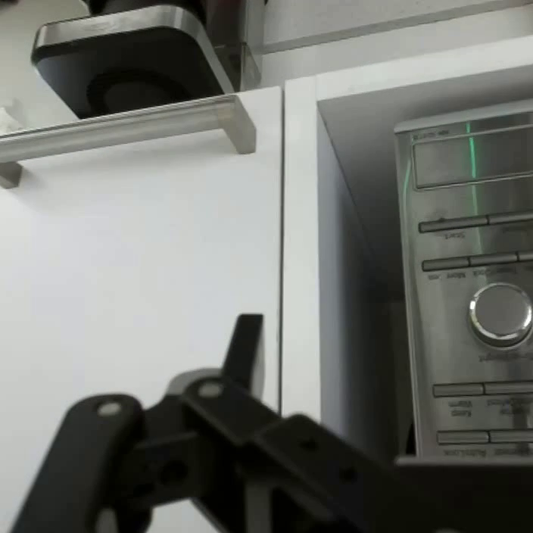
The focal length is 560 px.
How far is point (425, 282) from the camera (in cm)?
27.9
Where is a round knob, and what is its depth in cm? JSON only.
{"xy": [500, 309], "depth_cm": 25.1}
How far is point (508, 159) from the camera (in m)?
0.291
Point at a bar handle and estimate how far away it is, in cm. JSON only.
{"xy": [216, 112], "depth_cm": 29.5}
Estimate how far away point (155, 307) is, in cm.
30.0
